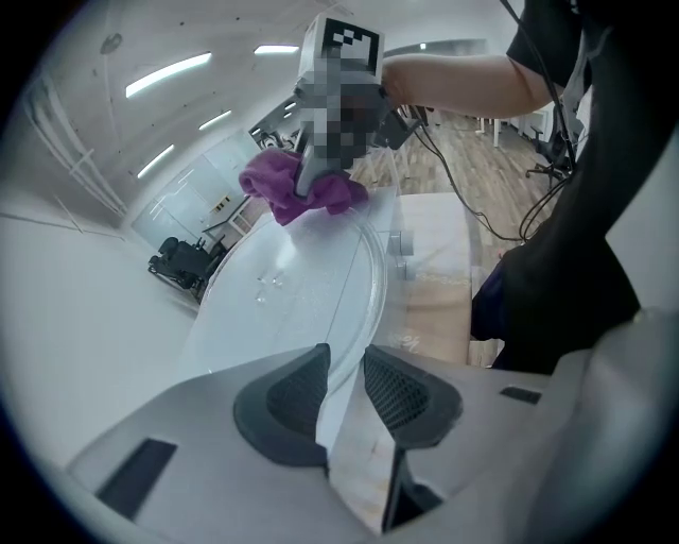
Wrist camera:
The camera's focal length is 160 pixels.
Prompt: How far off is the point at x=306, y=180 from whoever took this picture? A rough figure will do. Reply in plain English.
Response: The camera is 15 cm from the point at x=306, y=180.

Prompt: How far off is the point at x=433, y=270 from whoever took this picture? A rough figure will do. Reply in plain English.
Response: The camera is 38 cm from the point at x=433, y=270.

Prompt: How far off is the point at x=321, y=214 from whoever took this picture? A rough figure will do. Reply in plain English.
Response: The camera is 21 cm from the point at x=321, y=214.

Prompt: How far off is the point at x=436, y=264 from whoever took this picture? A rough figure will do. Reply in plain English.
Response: The camera is 38 cm from the point at x=436, y=264.

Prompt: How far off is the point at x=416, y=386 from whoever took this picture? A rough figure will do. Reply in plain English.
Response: The camera is 6 cm from the point at x=416, y=386.

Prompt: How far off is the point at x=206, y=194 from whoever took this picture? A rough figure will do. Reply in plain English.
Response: The camera is 378 cm from the point at x=206, y=194.

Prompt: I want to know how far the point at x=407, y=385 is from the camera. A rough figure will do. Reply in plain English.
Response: Approximately 7 cm.

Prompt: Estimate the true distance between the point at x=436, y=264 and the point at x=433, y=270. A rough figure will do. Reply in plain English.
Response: Looks like 2 cm.

